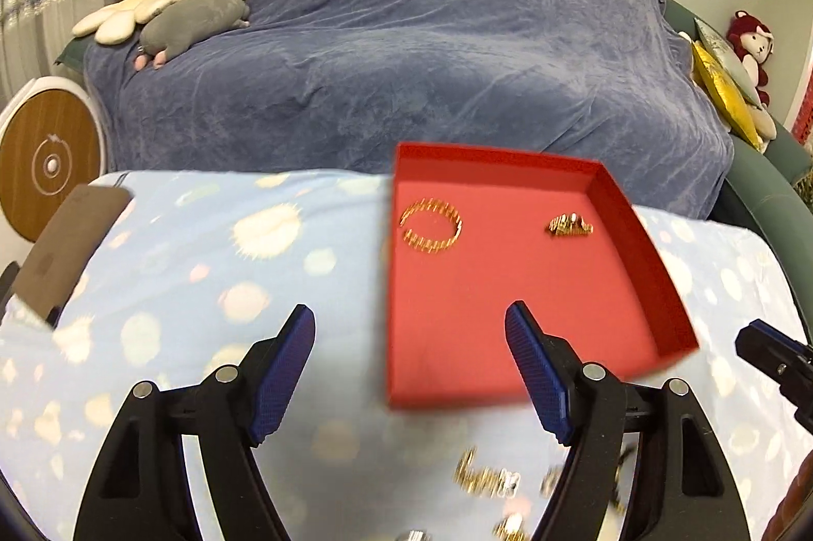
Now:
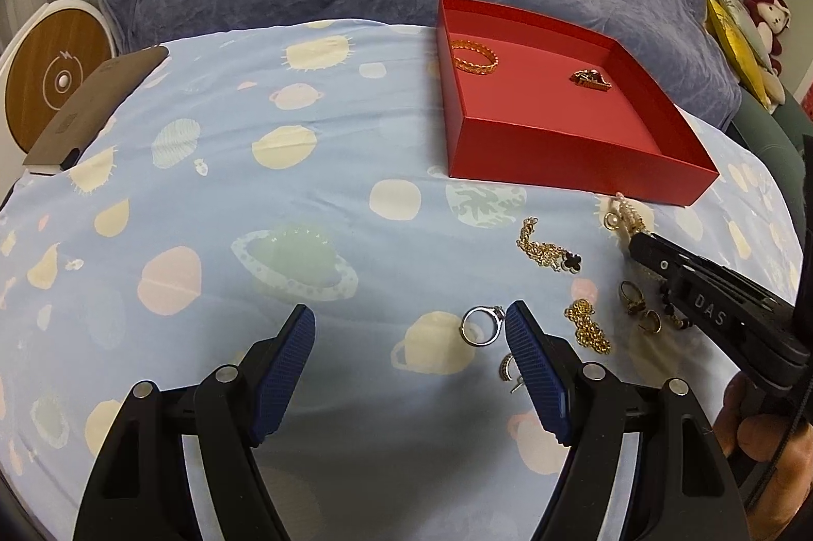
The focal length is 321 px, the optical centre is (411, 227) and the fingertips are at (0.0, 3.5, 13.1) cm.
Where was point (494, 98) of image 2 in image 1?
[452, 290]
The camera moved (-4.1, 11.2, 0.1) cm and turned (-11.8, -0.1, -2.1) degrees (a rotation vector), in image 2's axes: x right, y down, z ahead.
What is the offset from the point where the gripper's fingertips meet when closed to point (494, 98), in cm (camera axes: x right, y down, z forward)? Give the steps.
Same point in image 1: (452, 290)
Lens distortion: too large to triangulate
Depth ≈ 25.7 cm
Right of the camera ≈ 7.3 cm
Down from the camera ≈ -11.4 cm
From the fingertips = (right, down, depth) − fingertips = (7.3, -11.4, 25.7) − (0.0, 3.5, 13.1) = (7.3, -14.9, 12.6) cm
Between the fingers? no
